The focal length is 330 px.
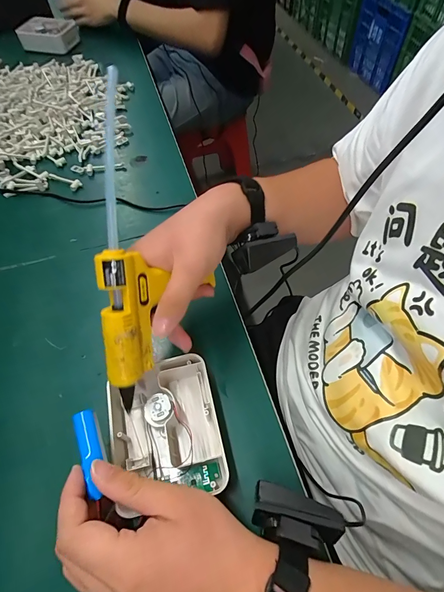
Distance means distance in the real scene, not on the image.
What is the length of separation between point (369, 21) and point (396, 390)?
99.20 inches

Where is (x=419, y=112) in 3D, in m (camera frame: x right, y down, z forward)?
(0.158, -0.147, 0.261)

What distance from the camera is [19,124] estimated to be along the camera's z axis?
0.631 m

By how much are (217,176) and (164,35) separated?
0.806m

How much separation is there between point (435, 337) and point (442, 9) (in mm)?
2054

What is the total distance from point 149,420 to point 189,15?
0.955 meters

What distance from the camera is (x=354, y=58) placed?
2.185 metres

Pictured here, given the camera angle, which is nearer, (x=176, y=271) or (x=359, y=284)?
(x=176, y=271)

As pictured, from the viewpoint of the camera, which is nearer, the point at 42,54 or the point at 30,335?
the point at 30,335

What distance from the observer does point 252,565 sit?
221mm

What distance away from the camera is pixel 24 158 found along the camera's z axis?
0.584 metres

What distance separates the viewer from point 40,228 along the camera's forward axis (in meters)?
0.496

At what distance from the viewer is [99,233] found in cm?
49.2

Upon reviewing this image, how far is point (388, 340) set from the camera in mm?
335

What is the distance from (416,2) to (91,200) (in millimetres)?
2105

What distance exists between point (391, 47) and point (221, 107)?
151.4cm

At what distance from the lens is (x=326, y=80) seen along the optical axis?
2248 millimetres

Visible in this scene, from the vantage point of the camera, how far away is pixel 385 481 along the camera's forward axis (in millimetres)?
319

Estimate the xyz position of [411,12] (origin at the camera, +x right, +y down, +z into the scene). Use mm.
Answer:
(976, -1464, 1681)

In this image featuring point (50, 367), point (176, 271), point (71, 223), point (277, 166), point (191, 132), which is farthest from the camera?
point (277, 166)

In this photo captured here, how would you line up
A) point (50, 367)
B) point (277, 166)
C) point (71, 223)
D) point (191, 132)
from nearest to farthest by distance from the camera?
point (50, 367) < point (71, 223) < point (191, 132) < point (277, 166)

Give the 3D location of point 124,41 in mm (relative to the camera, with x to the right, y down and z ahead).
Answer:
(-275, -713, 914)

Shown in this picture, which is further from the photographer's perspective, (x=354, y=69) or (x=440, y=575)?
(x=354, y=69)
